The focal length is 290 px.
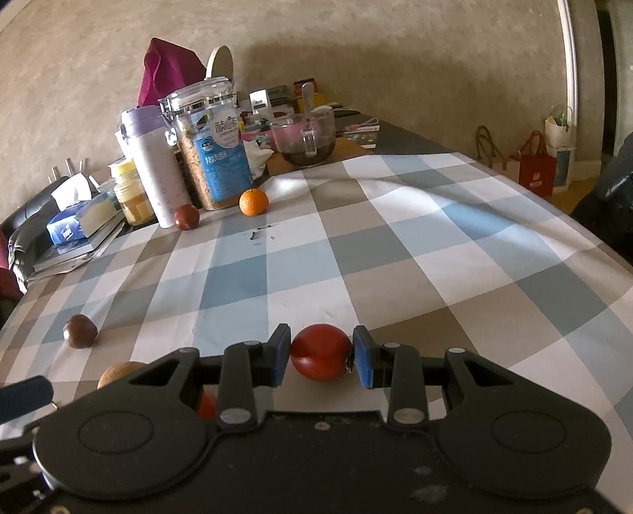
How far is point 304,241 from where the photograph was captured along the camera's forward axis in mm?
300

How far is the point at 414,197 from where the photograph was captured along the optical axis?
326 mm

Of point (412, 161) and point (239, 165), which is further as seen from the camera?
point (412, 161)

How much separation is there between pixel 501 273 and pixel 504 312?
4.4cm

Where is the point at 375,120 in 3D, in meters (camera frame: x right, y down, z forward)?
(0.149, -0.407, 0.789)

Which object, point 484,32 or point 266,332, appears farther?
point 484,32

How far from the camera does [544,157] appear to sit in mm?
1480

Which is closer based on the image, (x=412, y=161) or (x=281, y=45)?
(x=412, y=161)

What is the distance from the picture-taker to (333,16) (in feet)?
3.613

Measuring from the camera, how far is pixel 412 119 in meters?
1.450

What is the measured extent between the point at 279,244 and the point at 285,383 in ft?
0.546

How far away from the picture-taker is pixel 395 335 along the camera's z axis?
0.183 meters

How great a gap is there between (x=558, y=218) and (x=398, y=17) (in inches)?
59.35

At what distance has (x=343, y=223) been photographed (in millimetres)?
315

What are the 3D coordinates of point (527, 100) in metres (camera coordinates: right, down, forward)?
(1.366, -1.067, 1.413)

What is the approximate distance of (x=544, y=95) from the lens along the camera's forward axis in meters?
1.393

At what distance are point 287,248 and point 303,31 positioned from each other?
139.3 centimetres
